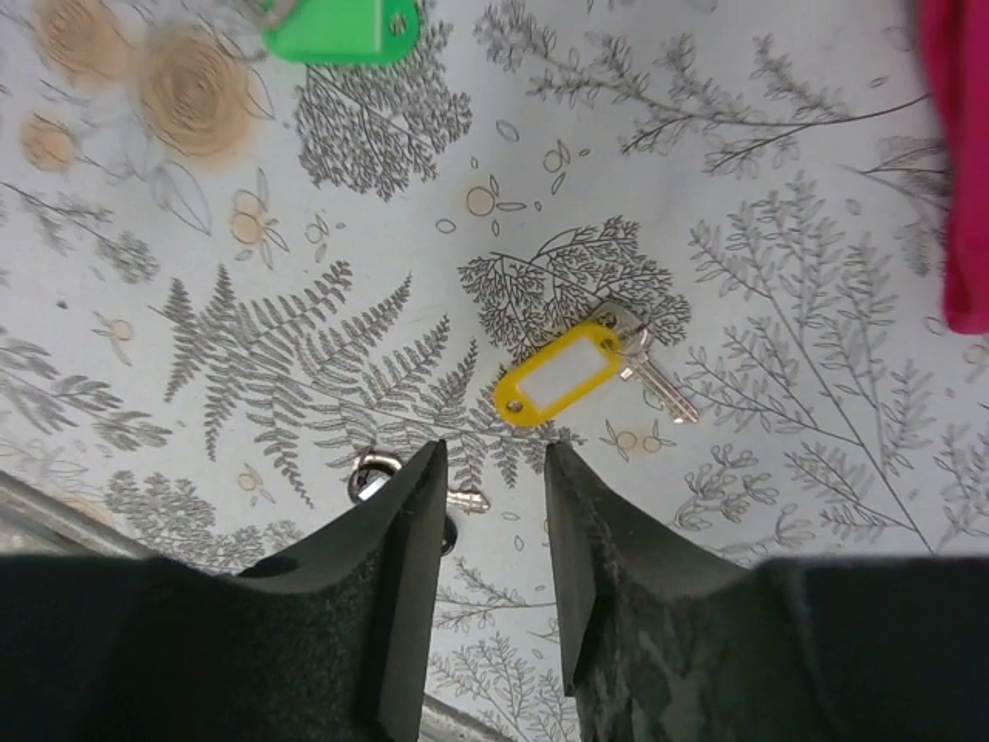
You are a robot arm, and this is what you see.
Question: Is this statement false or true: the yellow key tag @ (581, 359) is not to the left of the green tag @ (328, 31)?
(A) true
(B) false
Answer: (A) true

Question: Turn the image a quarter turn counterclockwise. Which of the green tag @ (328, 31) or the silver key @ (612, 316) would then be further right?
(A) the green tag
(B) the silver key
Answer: (B) the silver key

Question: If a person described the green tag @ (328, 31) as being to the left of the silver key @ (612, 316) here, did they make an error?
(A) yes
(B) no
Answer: (B) no

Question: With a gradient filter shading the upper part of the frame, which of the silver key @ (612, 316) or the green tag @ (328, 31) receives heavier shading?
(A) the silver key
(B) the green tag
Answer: (B) the green tag

